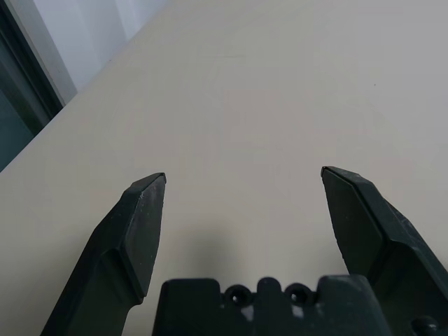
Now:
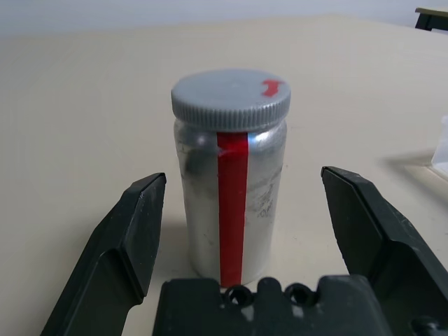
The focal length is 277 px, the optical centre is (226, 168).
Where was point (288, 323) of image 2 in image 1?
on the gripper
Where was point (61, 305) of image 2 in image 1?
on the gripper
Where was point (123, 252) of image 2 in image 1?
on the gripper
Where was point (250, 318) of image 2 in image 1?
on the gripper
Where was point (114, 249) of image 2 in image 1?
on the gripper
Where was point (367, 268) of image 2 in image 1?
on the gripper
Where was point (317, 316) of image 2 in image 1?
on the gripper
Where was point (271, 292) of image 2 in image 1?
on the gripper
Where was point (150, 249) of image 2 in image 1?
on the gripper
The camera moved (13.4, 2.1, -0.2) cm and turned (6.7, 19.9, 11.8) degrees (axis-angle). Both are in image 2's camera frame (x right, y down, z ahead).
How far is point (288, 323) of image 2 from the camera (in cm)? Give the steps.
In image 1: it moves with the camera, so can't triangulate
Depth by eye ≈ 5.4 cm
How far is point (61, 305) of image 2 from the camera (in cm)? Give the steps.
In image 1: it moves with the camera, so can't triangulate
Depth by eye ≈ 6.3 cm
